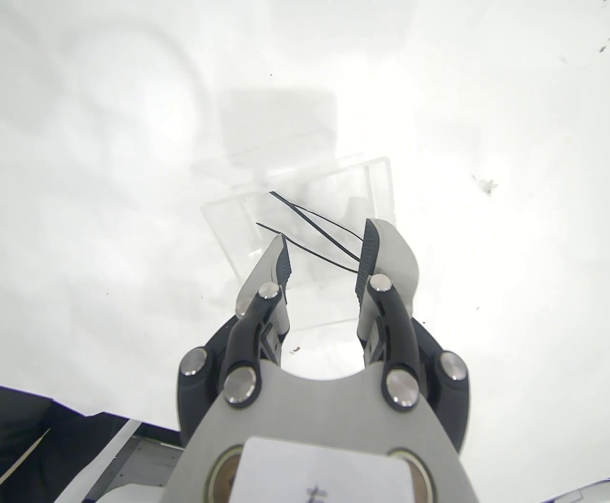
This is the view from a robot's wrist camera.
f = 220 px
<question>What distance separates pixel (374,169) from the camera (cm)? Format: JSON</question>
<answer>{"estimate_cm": 14.0}</answer>
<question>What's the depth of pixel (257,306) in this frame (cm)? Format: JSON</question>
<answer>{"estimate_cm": 8.1}</answer>
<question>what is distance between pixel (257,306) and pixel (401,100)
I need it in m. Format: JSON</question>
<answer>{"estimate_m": 0.135}</answer>
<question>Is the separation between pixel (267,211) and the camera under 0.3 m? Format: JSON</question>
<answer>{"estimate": true}</answer>
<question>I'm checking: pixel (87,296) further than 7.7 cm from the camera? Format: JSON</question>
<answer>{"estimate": true}</answer>
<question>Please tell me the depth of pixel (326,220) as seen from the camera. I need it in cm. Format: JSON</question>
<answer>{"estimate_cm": 15.3}</answer>
